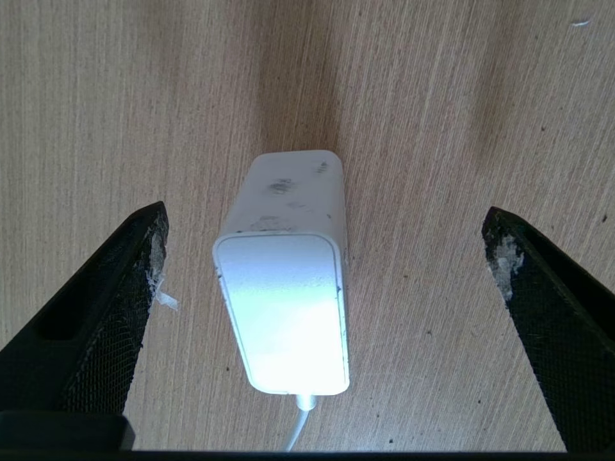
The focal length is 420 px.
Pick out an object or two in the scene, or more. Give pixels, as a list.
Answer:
- white adapter (284, 276)

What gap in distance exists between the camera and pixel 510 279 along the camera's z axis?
0.345 ft

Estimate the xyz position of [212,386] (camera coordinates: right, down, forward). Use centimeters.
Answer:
(-4.7, 7.7, 20.1)

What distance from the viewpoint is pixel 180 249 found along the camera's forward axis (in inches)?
7.14

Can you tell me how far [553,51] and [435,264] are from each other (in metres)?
0.089

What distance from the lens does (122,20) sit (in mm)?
158

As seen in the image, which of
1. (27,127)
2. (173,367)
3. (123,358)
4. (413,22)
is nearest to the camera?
(123,358)

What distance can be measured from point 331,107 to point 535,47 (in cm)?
7.5

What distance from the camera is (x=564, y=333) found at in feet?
0.275

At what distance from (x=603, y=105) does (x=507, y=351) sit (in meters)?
0.104

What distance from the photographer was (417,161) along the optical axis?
0.166m

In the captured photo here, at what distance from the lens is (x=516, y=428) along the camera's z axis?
0.613 feet

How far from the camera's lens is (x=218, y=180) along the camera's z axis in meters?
0.173

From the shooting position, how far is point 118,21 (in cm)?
15.8

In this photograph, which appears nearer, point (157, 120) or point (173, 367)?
point (157, 120)

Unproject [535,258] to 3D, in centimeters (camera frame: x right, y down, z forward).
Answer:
(5.1, 0.6, 9.5)

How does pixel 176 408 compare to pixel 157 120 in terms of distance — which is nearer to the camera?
pixel 157 120

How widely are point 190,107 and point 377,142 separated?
0.247 ft
